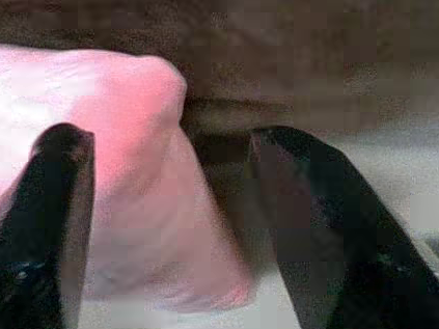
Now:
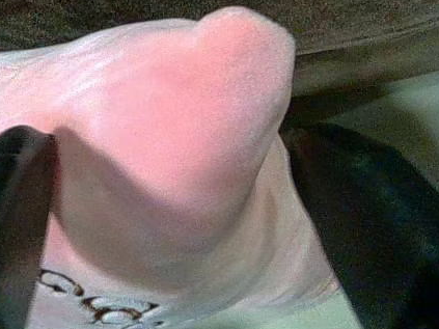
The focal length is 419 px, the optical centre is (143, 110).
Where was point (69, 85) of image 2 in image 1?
[64, 74]
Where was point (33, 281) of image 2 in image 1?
on the gripper
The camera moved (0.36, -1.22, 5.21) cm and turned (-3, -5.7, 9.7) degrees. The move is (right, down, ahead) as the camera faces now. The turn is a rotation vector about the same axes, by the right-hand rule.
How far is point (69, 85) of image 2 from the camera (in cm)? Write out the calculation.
Match in image 1: (64, 74)
Lens distortion: small
Without the rotation = (64, 74) rotated by (3, 5.7, -9.7) degrees = (99, 63)
Disparity in x = 99 - 69 = 30 px
Pixels from centre = 99 - 143 = -44 px
Depth = (focal length × move right - pixels from centre × move ahead) / disparity = (419 × 0.36 - (-44) × 5.21) / 30 = (150.84 - (-229.24)) / 30 = 380.08 / 30 = 12.7 cm
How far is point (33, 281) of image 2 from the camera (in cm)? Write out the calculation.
Match in image 1: it moves with the camera, so can't triangulate
Estimated depth ≈ 8.5 cm
